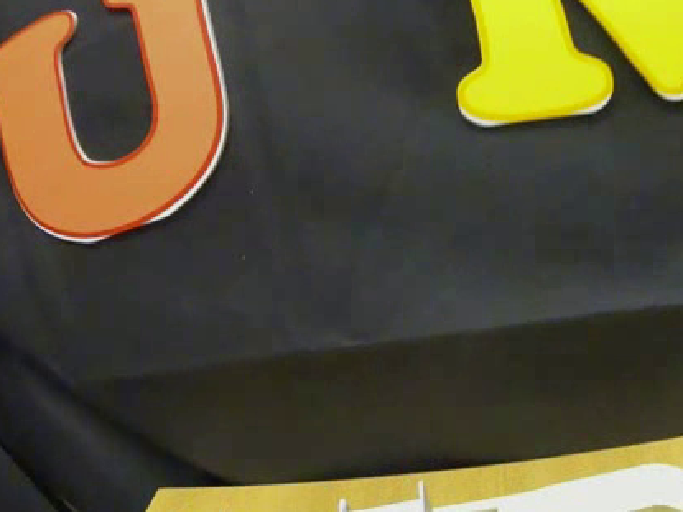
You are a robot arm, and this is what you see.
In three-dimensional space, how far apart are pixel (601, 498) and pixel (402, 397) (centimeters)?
I get 25.3 centimeters.
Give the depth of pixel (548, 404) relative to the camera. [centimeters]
About 40.9 centimeters from the camera.
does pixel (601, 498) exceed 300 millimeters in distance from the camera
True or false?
False
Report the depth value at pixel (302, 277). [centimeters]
Around 42.5 centimeters.
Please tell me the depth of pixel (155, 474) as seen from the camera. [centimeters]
59.5 centimeters, roughly.
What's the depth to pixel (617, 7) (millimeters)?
Close to 291 millimeters.
